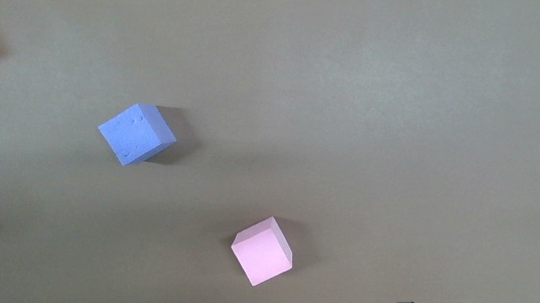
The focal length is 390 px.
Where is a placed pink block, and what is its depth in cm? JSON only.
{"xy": [262, 251], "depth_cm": 51.0}
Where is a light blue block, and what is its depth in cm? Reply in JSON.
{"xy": [137, 134], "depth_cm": 49.1}
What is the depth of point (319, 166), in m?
0.557
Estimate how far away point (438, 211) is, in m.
0.565
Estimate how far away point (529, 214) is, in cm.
56.4
